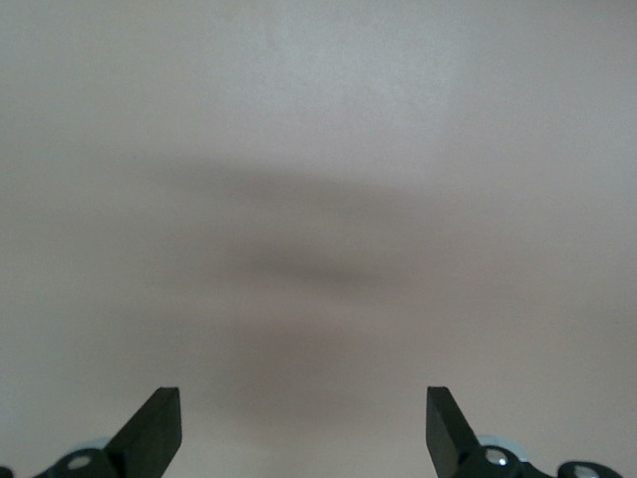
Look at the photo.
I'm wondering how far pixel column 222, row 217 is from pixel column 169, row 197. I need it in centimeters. ~6 centimeters
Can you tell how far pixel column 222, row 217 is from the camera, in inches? ~18 inches
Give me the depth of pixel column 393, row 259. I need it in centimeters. ~47 centimeters
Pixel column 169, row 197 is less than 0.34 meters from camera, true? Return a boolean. False
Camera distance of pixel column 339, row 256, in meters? ~0.47 meters
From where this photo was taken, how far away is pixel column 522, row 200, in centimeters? ~43 centimeters
